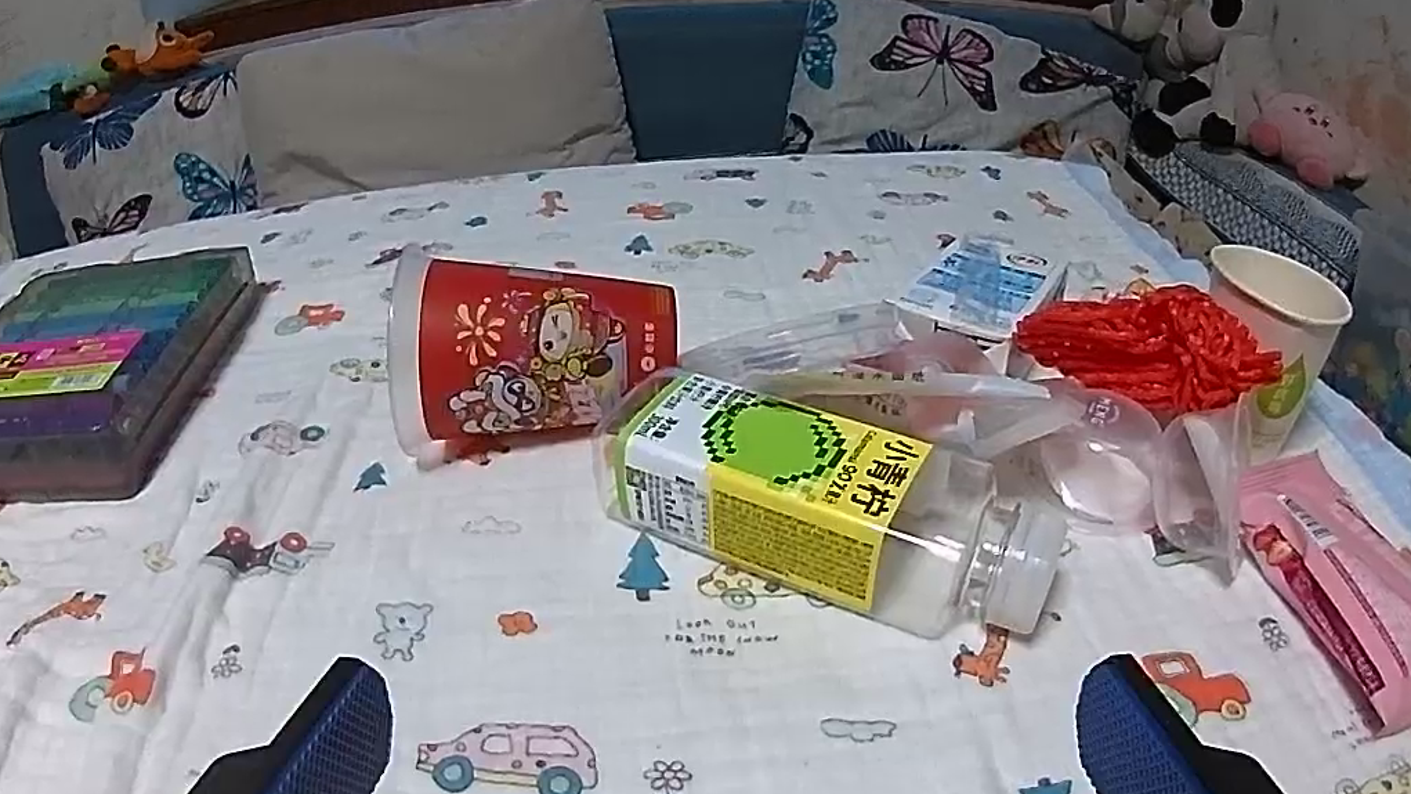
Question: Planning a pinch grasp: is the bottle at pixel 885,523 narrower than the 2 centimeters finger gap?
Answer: no

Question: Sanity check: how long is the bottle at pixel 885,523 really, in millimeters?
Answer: It's about 157 millimeters long.

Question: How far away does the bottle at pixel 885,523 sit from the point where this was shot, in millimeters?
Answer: About 256 millimeters.

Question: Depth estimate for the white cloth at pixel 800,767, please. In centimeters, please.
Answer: That's 23.3 centimeters.

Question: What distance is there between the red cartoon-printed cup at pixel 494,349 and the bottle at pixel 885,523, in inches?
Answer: ~6.5 inches

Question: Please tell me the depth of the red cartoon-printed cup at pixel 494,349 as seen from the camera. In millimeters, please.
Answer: Looks like 324 millimeters.

